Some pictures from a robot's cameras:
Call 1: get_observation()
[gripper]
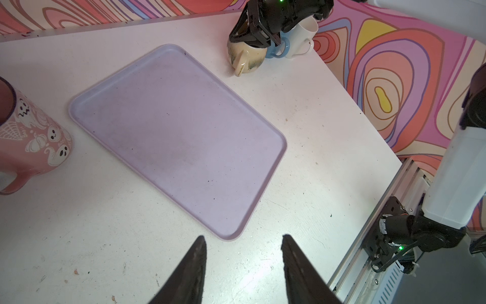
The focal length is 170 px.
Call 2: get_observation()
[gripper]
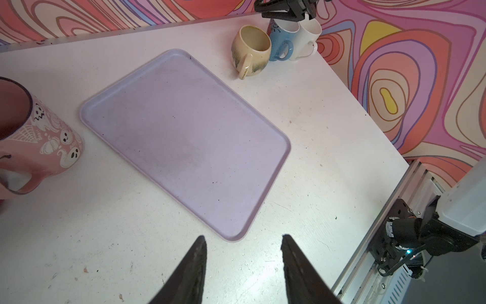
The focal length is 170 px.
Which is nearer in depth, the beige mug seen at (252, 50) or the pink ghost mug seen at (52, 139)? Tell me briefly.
It's the pink ghost mug.

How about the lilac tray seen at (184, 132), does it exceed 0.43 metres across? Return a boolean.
false

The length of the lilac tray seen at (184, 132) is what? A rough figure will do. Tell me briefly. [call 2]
close to 0.38 metres

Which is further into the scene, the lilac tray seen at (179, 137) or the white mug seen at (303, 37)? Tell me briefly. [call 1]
That's the white mug.

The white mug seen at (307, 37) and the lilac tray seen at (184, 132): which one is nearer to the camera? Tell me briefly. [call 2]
The lilac tray is nearer the lens.

